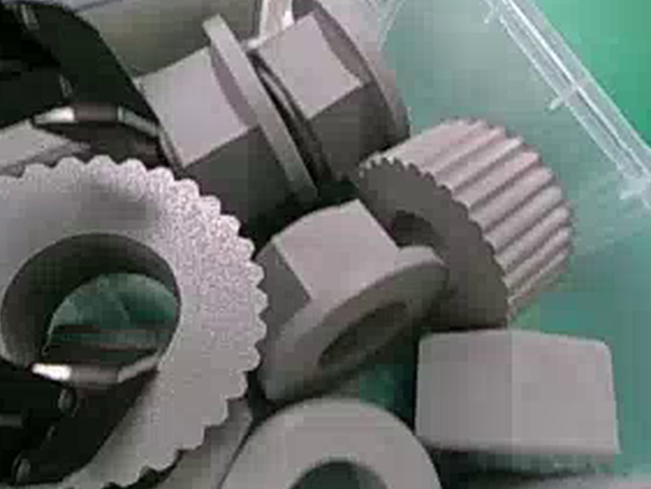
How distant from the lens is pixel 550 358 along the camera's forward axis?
0.205 metres

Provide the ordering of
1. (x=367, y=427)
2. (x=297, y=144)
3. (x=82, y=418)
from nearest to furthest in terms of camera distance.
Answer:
(x=82, y=418) < (x=367, y=427) < (x=297, y=144)

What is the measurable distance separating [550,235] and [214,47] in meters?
0.165

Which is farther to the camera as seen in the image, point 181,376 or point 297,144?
point 297,144

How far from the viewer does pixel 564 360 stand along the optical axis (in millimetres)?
206

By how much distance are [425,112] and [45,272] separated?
198 millimetres

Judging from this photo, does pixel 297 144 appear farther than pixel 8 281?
Yes

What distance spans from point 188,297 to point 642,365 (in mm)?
214

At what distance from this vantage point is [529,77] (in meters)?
0.210

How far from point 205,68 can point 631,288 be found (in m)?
0.214

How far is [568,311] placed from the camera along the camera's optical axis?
0.830 feet

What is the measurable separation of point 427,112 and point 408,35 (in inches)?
1.60

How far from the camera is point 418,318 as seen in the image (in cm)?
25.8

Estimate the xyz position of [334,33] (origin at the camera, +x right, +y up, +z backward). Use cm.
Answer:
(0.5, 10.0, -23.6)

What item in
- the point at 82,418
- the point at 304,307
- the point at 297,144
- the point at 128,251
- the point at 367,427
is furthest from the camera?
the point at 297,144

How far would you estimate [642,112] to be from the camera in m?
0.418

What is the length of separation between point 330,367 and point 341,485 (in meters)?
0.071

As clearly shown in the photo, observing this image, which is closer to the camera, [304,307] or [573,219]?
[304,307]

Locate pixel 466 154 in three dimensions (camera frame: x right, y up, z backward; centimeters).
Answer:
(6.1, 3.9, -21.2)

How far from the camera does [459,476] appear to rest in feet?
0.890

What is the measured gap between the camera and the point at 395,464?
0.213 metres

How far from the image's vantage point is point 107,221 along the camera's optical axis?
14.8cm

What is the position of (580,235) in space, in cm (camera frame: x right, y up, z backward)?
(11.9, 0.4, -22.4)
